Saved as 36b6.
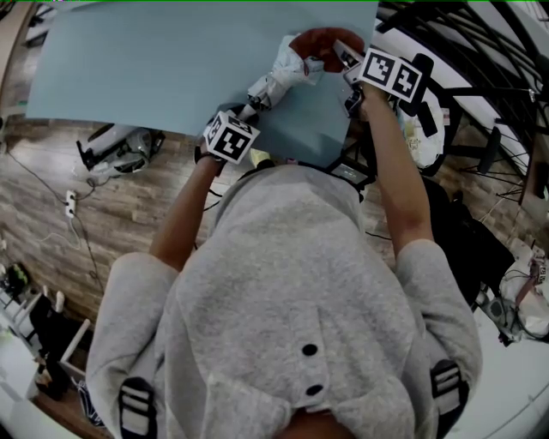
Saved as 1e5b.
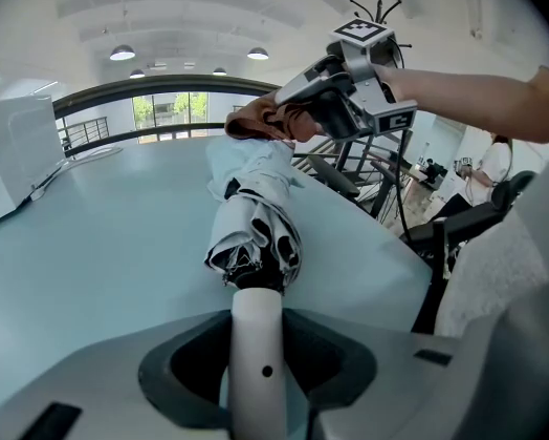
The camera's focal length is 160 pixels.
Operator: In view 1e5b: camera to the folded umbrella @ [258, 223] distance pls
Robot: That's 10.7 centimetres.
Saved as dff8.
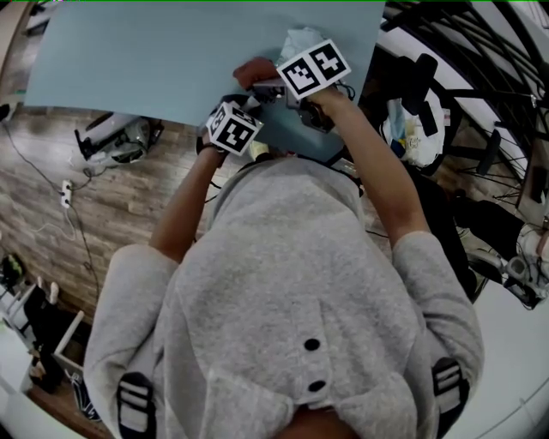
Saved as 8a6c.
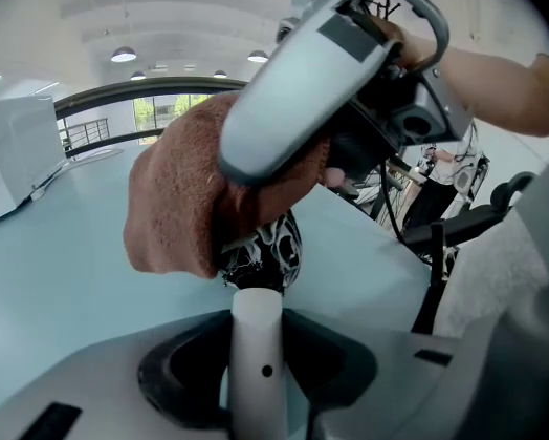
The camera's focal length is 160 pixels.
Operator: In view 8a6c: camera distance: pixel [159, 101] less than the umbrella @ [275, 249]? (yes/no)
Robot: No
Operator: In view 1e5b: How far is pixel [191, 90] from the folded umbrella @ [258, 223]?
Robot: Somewhere around 80.2 centimetres.
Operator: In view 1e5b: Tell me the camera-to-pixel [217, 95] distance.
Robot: It's 445.8 centimetres away.
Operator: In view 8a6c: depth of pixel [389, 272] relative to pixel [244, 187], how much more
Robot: Approximately 9.6 centimetres.
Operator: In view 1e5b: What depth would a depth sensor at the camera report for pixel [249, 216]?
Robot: 10.7 centimetres, roughly.
